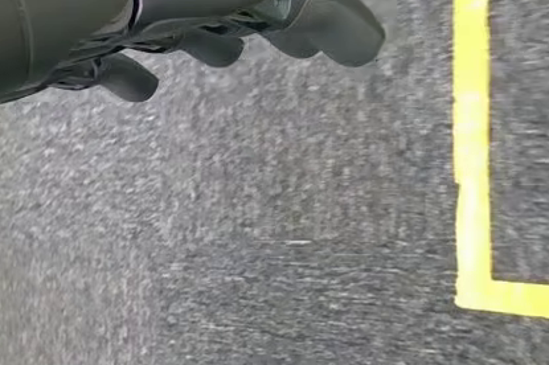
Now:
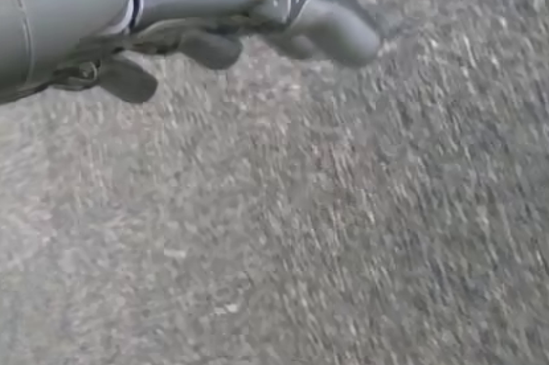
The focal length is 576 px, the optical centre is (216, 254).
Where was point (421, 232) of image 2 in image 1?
[380, 251]
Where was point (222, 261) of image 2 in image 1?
[192, 309]
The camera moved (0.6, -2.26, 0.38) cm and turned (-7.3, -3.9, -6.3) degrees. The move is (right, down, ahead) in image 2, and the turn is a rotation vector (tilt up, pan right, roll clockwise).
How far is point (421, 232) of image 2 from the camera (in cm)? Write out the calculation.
Match in image 1: (380, 251)
Lens distortion: small
Corrected for the turn = (380, 251) rotated by (7.3, 3.9, 6.3) degrees = (428, 197)
Disparity in y = 197 − 232 = -35 px
Pixels from centre = 197 − 254 = -57 px
Depth = (focal length × move down − pixels from centre × move ahead) ÷ disparity = (576 × (-2.26) − (-57) × 0.38) ÷ (-35) = (-1301.76 − (-21.66)) ÷ (-35) = -1280.1 ÷ (-35) = 36.6 cm
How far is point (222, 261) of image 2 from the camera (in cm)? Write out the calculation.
Match in image 1: (192, 309)
Lens distortion: small
Corrected for the turn = (192, 309) rotated by (7.3, 3.9, 6.3) degrees = (229, 235)
Disparity in y = 235 − 261 = -26 px
Pixels from centre = 235 − 254 = -19 px
Depth = (focal length × move down − pixels from centre × move ahead) ÷ disparity = (576 × (-2.26) − (-19) × 0.38) ÷ (-26) = (-1301.76 − (-7.22)) ÷ (-26) = -1294.54 ÷ (-26) = 49.8 cm
